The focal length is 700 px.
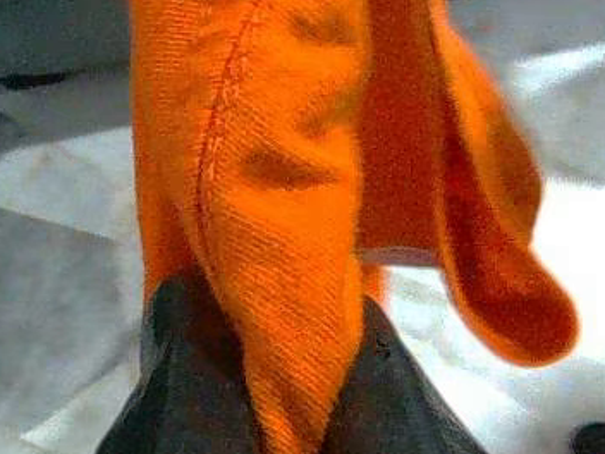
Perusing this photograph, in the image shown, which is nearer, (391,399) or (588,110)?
(391,399)

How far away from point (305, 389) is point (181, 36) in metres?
0.04

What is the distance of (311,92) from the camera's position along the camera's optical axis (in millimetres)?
72

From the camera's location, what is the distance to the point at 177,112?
0.235ft

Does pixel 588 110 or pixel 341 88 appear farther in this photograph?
pixel 588 110

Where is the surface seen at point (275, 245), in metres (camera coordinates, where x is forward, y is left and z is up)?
(0.065, 0.003, -0.002)

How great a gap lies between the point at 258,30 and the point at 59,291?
955 mm

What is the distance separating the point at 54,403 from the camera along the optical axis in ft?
2.85

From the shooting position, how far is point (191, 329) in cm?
6.8

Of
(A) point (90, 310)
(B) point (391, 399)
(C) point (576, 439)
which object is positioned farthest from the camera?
(A) point (90, 310)

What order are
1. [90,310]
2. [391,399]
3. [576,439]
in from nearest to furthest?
[391,399], [576,439], [90,310]

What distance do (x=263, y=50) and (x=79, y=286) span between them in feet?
3.09

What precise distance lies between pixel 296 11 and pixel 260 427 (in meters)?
0.04

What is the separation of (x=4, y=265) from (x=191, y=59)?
1025 millimetres

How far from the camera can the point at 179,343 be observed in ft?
0.22

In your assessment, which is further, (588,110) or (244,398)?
(588,110)

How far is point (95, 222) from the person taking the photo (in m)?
1.01

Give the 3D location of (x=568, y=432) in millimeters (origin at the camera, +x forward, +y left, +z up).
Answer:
(760, -278, -218)

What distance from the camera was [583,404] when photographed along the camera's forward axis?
30.54 inches

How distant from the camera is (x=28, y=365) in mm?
904

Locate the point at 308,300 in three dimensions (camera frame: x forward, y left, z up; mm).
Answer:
(65, 0, -7)

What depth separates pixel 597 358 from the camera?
0.80 meters
